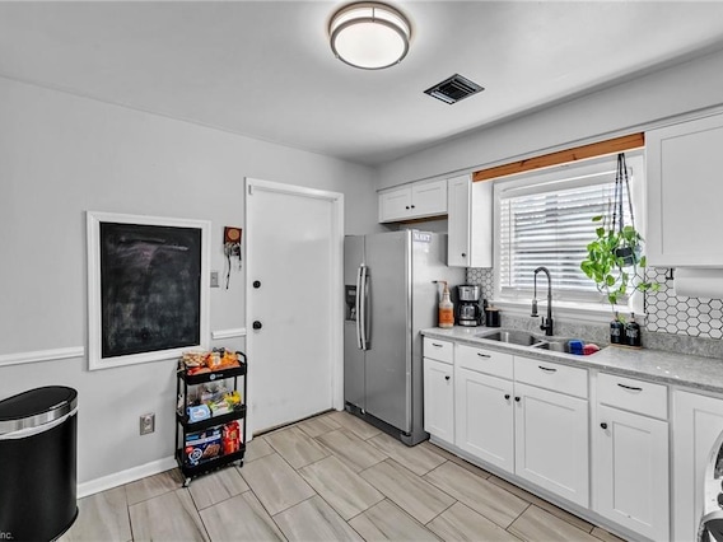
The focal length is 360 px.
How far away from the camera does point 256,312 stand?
10.2 feet

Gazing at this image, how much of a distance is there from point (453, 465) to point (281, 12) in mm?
2897

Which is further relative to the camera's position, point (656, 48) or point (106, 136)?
point (106, 136)

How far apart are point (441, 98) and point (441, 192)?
104 cm

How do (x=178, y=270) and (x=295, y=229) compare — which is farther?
(x=295, y=229)

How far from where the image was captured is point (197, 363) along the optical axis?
2528 mm

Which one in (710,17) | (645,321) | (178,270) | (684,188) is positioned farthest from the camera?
(178,270)

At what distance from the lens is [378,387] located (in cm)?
314

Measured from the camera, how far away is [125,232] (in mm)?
2433

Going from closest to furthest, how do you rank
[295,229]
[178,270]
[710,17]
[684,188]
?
[710,17], [684,188], [178,270], [295,229]

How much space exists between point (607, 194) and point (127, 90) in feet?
10.6

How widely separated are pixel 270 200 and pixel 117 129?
3.81ft

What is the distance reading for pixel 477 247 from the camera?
2996 mm

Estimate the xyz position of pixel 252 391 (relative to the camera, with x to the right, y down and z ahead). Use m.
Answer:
(-0.92, 1.03, 3.08)

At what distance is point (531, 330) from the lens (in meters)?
2.77

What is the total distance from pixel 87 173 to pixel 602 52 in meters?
3.06

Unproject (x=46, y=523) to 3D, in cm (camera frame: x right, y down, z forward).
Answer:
(-159, 128, 187)

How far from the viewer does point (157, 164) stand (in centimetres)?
259

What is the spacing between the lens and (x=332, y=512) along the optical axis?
2.11 meters

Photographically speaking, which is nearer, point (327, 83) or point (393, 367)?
point (327, 83)

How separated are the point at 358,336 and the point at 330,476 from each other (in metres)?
1.17

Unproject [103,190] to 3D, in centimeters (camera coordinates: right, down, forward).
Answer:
(-167, -53, 239)

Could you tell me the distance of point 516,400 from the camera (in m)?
2.24
